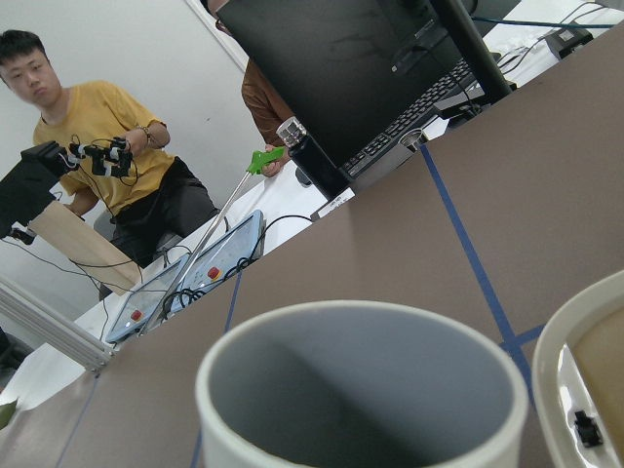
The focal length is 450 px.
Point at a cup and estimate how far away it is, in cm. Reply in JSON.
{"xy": [330, 384], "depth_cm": 15.7}
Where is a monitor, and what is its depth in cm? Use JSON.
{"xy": [326, 53], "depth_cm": 70.9}
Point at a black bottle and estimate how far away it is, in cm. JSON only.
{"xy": [306, 153], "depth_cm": 87.9}
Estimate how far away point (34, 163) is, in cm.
139.7
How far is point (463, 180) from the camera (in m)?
0.583
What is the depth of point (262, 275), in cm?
77.8
